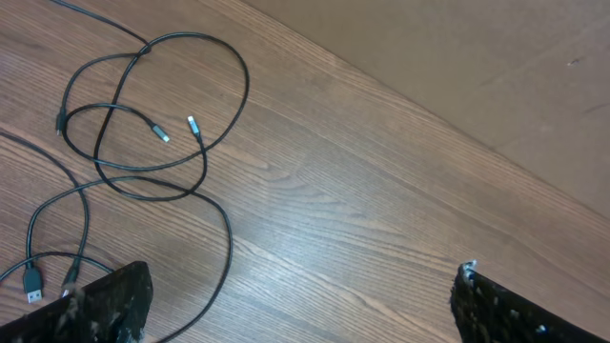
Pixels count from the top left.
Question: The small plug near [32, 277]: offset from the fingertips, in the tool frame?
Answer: 0.336 metres to the left; 0.210 metres down; 0.210 metres forward

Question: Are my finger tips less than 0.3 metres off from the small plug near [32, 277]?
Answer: No

